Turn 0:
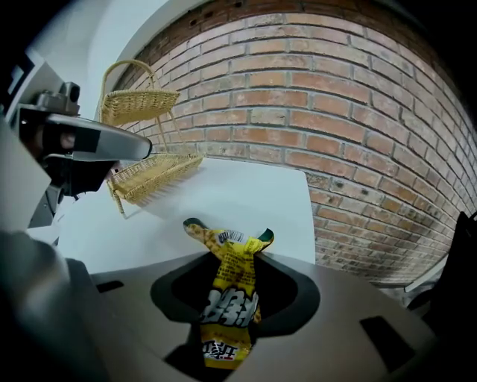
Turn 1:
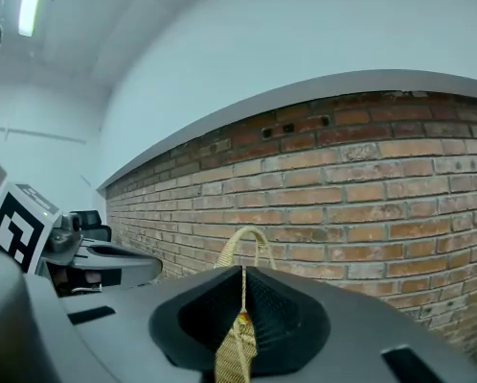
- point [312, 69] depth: 0.281 m
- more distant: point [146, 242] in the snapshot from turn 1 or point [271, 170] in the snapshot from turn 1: point [146, 242] in the snapshot from turn 1
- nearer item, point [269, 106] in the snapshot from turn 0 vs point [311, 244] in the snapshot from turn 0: point [311, 244] in the snapshot from turn 0
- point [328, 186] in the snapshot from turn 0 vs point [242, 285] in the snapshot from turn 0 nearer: point [242, 285] in the snapshot from turn 0
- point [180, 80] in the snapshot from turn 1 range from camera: 0.549 m
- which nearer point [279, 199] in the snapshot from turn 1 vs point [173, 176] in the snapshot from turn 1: point [279, 199] in the snapshot from turn 1
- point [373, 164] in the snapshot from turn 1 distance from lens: 0.317 m
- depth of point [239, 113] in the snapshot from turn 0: 0.327 m
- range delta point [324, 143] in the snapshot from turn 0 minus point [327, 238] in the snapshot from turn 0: -0.147 m
